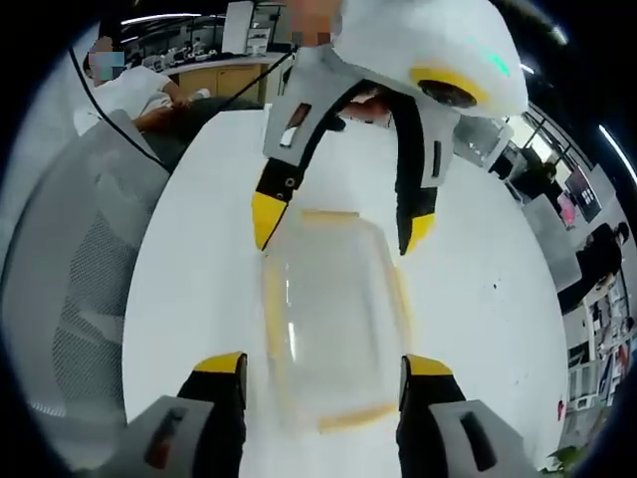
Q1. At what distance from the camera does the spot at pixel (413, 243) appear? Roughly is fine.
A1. approximately 16 centimetres

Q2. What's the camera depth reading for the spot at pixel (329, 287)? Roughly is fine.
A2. approximately 24 centimetres

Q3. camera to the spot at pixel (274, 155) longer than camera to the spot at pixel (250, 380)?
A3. no

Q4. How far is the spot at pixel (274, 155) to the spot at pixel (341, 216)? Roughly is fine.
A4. approximately 21 centimetres

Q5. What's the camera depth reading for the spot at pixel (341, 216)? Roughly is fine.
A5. approximately 30 centimetres

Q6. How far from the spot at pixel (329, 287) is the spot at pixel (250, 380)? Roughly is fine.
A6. approximately 14 centimetres

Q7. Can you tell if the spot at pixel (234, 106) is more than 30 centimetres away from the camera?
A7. yes

